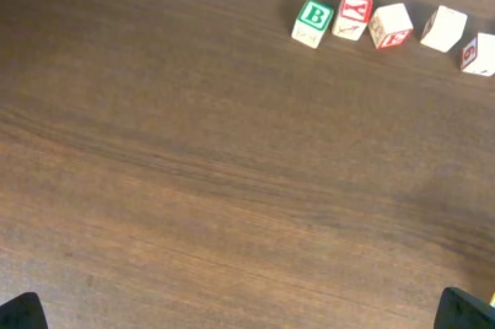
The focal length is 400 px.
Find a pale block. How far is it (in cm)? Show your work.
Location: (444, 30)
Edges: (427, 23), (461, 35)
Size in pixels = √((461 - 427)² + (35 - 23)²) = 36 px
Real size ≈ 3.5 cm
Depth = focal length × real size / size in pixels = 400 × 3.5 / 36 = 38.9 cm
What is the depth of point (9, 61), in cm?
40.5
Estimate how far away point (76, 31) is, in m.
0.42
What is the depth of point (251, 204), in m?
0.38
